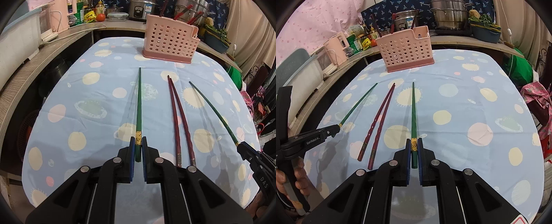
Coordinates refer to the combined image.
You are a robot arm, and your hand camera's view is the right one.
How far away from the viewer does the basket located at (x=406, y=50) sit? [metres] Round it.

0.31m

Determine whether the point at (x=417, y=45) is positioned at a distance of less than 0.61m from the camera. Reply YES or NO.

YES

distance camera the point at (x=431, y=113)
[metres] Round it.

0.21m

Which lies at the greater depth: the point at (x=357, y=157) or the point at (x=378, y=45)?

the point at (x=378, y=45)

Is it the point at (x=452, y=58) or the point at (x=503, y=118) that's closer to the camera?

the point at (x=503, y=118)

